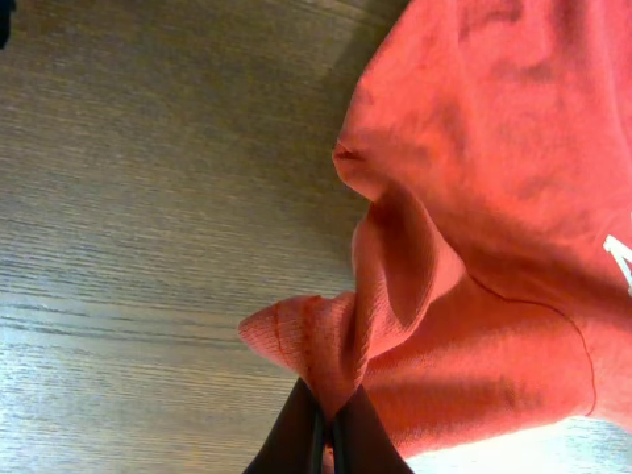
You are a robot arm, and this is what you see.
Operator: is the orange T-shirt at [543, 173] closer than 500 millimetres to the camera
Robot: Yes
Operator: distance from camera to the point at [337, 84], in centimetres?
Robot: 18.5 centimetres
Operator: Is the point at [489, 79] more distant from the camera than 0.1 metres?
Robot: Yes
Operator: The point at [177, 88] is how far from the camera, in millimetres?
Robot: 181 millimetres
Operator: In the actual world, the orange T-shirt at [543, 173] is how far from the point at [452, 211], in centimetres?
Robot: 4.7 centimetres
